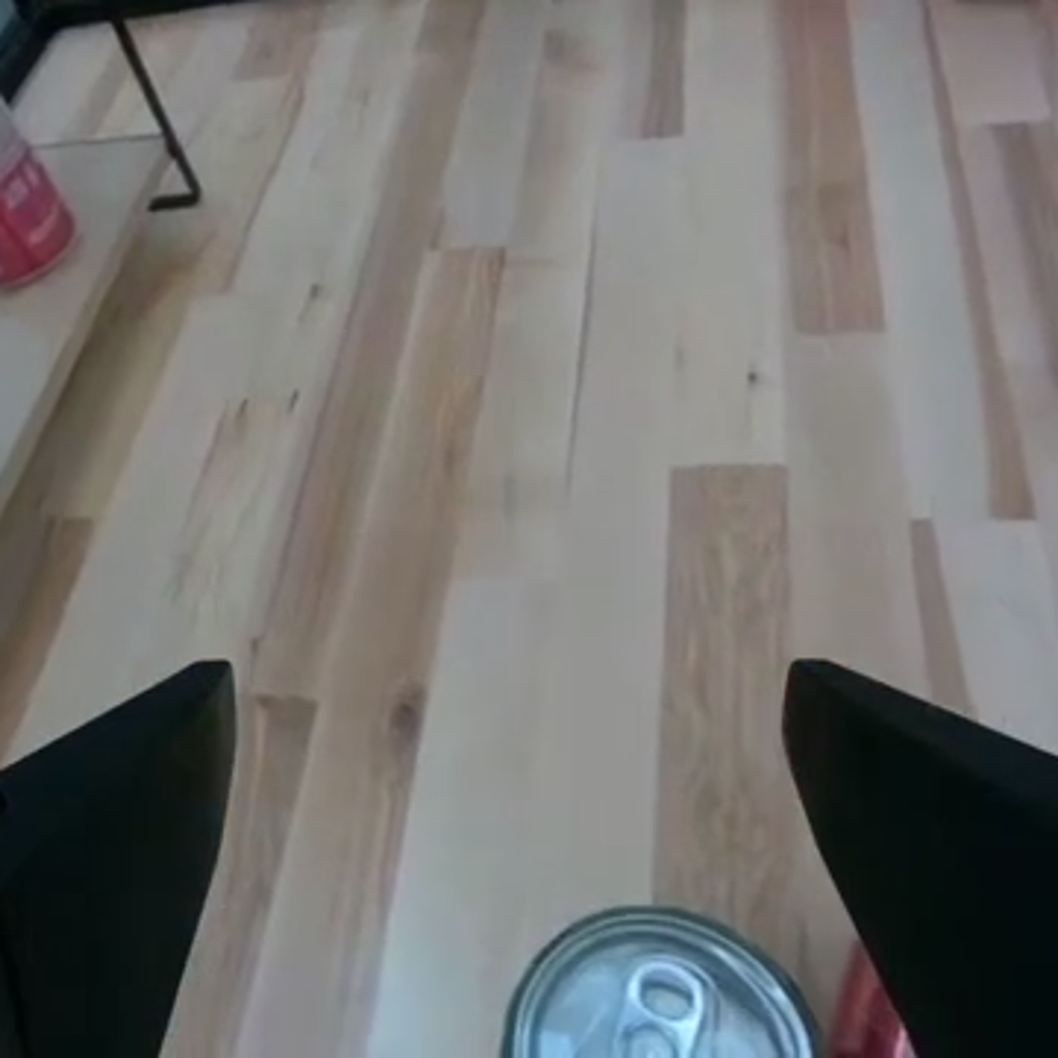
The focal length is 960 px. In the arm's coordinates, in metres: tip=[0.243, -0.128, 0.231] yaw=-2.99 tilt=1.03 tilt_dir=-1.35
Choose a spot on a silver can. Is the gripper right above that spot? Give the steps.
Silver can: at (645, 985)
Where the gripper would land: (542, 969)
Offset right in the picture ≈ 0.019 m
Offset up in the picture ≈ -0.006 m
Picture right, in the arm's axes = (cos(yaw), sin(yaw)) = (cos(-2.99), sin(-2.99)) = (-0.989, -0.151)
Picture up, in the arm's axes = (-sin(yaw), cos(yaw)) = (0.151, -0.989)
Move = offset right × picture right + offset up × picture up = 0.019 × (-0.989, -0.151) + (-0.006) × (0.151, -0.989) = (-0.020, 0.003) m
Target = tip + move = (0.243, -0.128) + (-0.020, 0.003) = (0.223, -0.125) m
Distance to move = √((-0.020)² + 0.003²) = 0.02022 m
Lined up (within 0.02 m)? 0.02022 ≥ 0.02, so no
